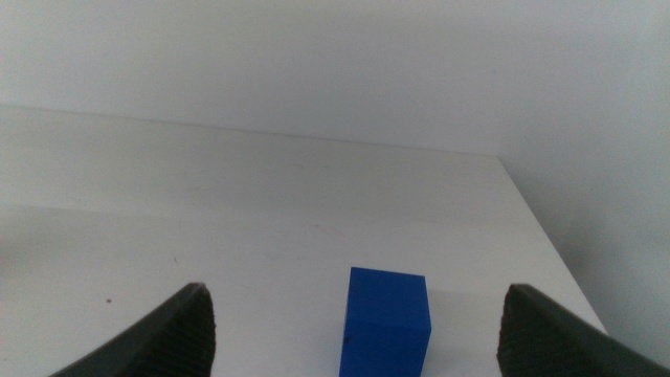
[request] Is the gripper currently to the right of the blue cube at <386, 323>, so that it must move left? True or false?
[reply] false
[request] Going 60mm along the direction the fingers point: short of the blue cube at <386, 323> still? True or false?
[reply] true
